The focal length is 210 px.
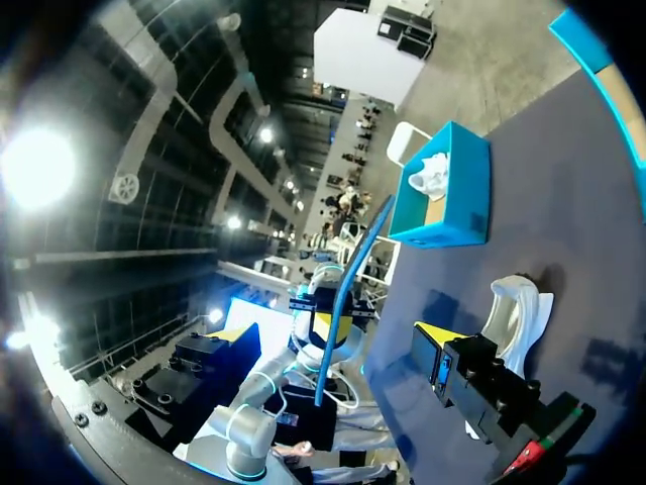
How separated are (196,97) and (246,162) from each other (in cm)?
300.5

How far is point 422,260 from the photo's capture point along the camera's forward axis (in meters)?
0.74

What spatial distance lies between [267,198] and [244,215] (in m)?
1.07

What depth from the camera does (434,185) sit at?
2.020 ft

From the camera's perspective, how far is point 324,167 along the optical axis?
6939 mm

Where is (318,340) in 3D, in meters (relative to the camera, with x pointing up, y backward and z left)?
(-0.155, -0.336, 0.032)

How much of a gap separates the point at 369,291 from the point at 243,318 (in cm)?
217.4

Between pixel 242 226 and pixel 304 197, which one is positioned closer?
pixel 242 226

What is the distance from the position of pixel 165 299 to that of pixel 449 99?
23.981 feet

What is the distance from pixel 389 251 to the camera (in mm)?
3453

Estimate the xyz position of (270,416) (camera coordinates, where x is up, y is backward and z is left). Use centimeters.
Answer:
(-42.2, -39.0, 16.9)

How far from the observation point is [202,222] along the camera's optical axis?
200.45 inches

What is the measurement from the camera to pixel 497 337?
255 millimetres

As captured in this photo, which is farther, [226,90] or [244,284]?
[244,284]

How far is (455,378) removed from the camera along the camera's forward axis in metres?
0.06

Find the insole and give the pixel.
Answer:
(342, 291)

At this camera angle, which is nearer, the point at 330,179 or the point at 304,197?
the point at 330,179

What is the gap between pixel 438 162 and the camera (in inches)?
21.76
